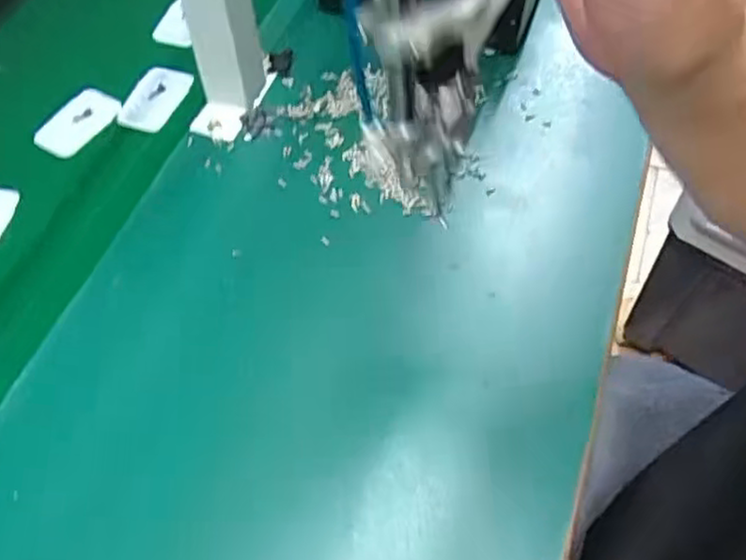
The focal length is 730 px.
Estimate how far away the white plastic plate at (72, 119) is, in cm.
61.5
